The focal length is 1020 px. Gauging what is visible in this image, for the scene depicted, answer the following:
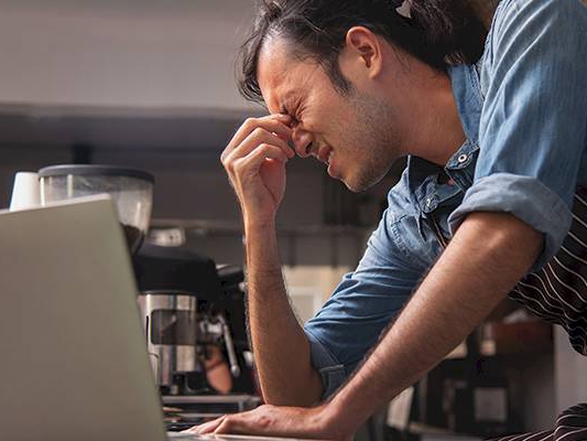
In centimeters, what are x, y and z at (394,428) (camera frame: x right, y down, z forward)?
(62, 127, 621)

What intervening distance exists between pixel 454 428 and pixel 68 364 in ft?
18.4

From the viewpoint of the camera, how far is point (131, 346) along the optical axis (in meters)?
0.76

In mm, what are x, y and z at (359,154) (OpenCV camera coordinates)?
(95, -94, 1467)

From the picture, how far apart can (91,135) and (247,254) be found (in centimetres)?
568

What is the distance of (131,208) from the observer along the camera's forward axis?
2.11 metres

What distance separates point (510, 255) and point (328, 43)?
549 millimetres

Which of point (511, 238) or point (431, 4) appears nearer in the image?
point (511, 238)

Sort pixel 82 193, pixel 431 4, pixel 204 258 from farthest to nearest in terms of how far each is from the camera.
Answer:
pixel 204 258
pixel 82 193
pixel 431 4

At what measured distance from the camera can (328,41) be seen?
143cm

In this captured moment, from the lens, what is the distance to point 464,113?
1351 millimetres

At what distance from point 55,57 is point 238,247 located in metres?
3.58

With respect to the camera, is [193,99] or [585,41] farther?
[193,99]

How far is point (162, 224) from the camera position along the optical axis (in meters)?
8.31

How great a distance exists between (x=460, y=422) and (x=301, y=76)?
4892 mm

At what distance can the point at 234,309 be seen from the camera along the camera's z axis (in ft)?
9.22

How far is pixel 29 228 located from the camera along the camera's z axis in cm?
78

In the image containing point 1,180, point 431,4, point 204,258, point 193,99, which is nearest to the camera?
point 431,4

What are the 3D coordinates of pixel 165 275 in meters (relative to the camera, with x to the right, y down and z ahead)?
(-0.33, 0.14, 2.65)

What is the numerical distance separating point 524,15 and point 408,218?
474 millimetres

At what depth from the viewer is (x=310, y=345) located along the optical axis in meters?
1.53

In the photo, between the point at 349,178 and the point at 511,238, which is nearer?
the point at 511,238

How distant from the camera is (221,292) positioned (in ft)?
9.08
